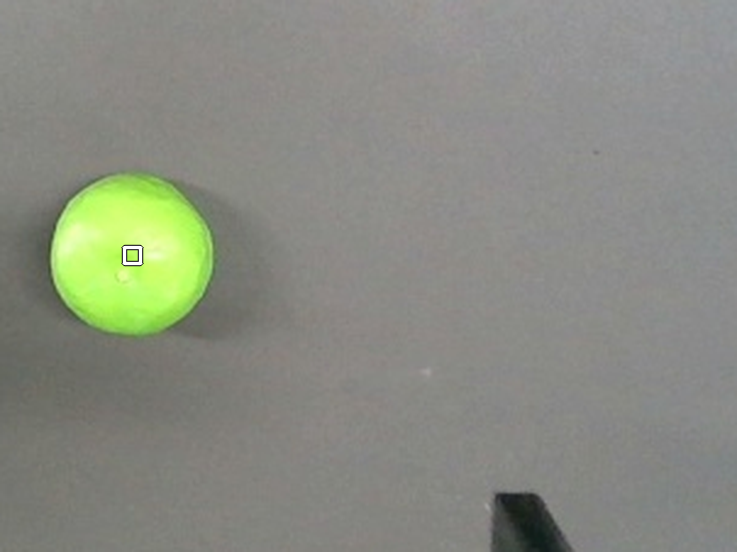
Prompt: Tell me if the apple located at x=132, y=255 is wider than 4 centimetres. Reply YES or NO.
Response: YES.

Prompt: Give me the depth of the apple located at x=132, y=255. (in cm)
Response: 42.3 centimetres.

